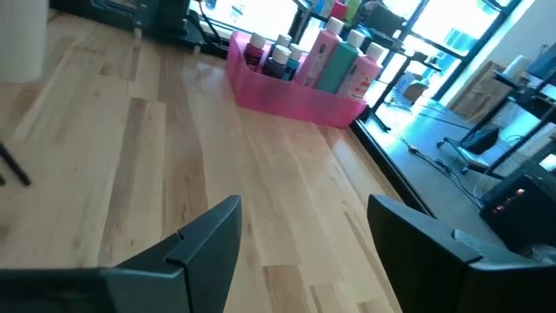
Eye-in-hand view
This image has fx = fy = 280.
(1) position of the magenta paint bottle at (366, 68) wrt camera, x right, y up, z backward, units m?
Solution: [0.144, 0.155, -0.493]
(2) Find x, y, z, in m, such that the white ribbed cup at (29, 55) is at the fingertip point plus (x, y, z) along the camera axes x right, y up, z backward.
Solution: [-0.285, 0.128, -0.194]
